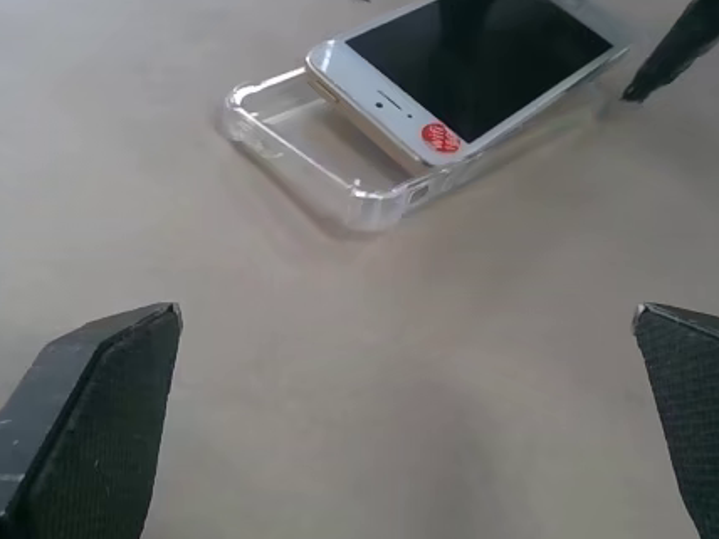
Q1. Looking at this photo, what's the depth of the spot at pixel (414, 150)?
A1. ~17.6 cm.

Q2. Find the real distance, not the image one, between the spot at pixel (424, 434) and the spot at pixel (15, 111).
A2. ~12.5 cm.

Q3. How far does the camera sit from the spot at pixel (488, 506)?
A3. ~11.8 cm.

